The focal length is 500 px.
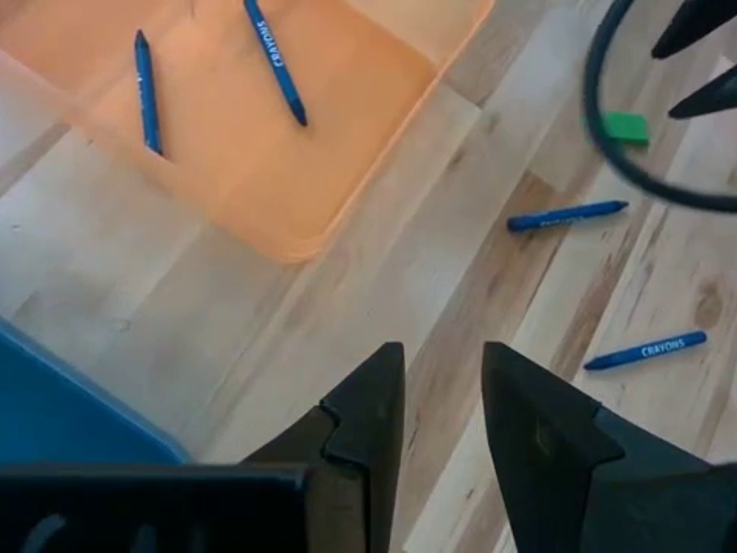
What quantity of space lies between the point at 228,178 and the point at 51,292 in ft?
0.341

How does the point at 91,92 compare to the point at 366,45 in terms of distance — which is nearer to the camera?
the point at 91,92

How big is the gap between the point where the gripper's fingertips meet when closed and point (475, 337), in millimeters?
181

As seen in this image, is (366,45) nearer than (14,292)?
No

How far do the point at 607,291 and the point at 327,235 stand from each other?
0.584ft

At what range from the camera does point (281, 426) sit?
25.6cm

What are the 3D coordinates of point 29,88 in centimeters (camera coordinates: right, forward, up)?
(-18.1, 28.0, 10.1)

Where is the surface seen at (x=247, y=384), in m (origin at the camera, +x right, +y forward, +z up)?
(-0.061, 0.259, -0.055)

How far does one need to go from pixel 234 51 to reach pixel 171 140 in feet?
0.226

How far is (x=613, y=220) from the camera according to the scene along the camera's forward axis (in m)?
0.318

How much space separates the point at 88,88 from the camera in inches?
11.20

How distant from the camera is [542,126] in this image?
1.072 ft

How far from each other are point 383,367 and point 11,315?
0.237 m

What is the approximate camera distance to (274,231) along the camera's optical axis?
0.921ft

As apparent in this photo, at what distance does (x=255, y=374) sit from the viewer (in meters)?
0.261

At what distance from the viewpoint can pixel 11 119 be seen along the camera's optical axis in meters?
0.274

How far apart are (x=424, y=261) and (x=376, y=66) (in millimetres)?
131

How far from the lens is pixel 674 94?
0.354m

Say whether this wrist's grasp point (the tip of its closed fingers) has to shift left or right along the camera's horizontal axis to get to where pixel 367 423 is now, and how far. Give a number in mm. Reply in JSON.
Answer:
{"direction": "left", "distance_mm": 18}

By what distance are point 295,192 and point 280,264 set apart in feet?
0.142

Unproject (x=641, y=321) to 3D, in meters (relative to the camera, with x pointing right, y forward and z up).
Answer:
(0.173, 0.303, -0.029)

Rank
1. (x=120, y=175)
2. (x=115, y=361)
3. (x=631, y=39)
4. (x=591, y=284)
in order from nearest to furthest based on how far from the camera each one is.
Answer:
(x=115, y=361), (x=120, y=175), (x=591, y=284), (x=631, y=39)

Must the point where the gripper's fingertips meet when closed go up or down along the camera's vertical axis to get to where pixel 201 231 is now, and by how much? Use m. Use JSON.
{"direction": "up", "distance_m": 0.044}

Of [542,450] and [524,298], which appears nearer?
[542,450]

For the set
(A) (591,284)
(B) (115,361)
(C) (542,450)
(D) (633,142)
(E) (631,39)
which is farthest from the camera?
(E) (631,39)

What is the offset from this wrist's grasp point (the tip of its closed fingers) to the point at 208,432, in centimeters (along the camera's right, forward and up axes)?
(-9.7, 14.2, -5.7)

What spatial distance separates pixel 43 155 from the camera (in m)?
0.272
